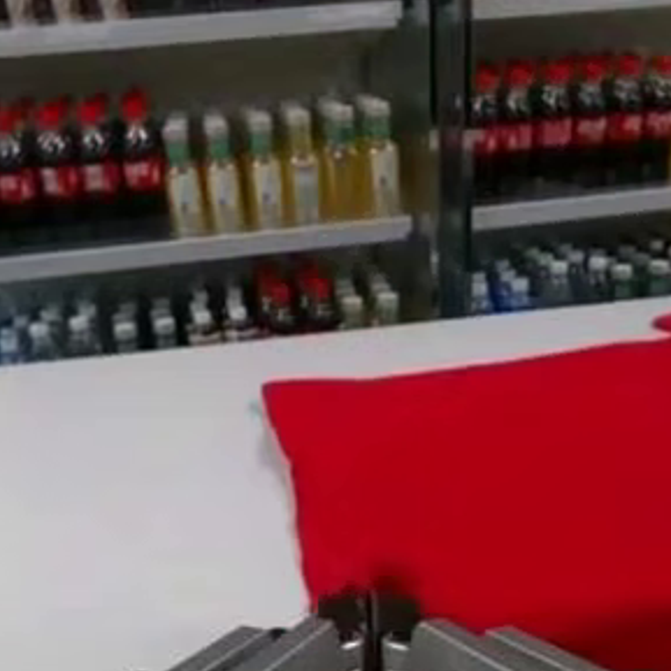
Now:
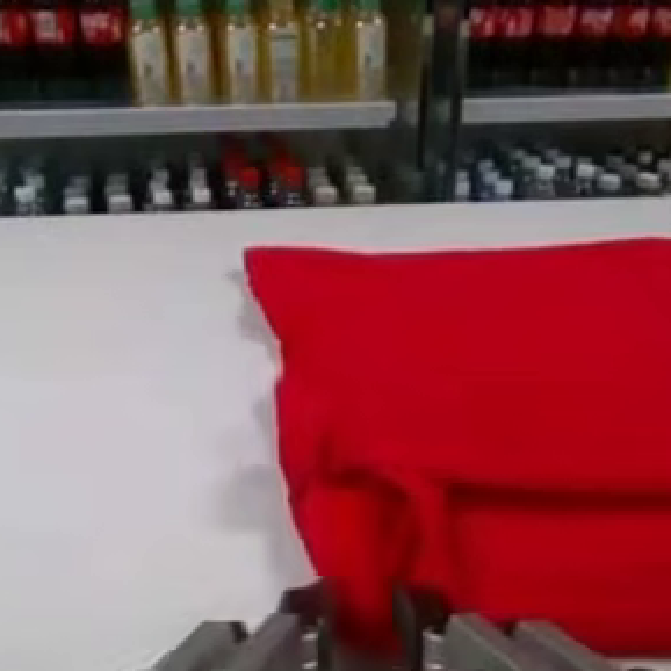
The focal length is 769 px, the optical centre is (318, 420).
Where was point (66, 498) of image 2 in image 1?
[115, 603]
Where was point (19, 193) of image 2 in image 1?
[73, 323]
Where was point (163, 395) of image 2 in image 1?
[193, 513]
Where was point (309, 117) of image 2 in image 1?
[332, 236]
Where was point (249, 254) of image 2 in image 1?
[266, 388]
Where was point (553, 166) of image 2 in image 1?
[566, 261]
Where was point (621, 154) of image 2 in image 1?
[633, 244]
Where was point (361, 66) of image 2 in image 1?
[376, 187]
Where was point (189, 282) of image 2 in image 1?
[216, 411]
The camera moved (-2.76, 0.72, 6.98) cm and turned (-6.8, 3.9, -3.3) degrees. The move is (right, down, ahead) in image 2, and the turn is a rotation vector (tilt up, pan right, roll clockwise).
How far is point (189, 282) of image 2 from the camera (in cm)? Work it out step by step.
Same point in image 1: (216, 411)
Lens distortion: small
Corrected for the turn = (216, 411) rotated by (6.8, -3.9, 3.3) degrees = (164, 311)
Parallax in y = 311 - 282 = 29 px
Pixels from centre = 311 - 420 = -109 px
Depth = (focal length * move down - pixels from centre * move ahead) / parallax = (769 * 0.72 - (-109) * 6.98) / 29 = (553.68 - (-760.82)) / 29 = 1314.5 / 29 = 45.3 cm
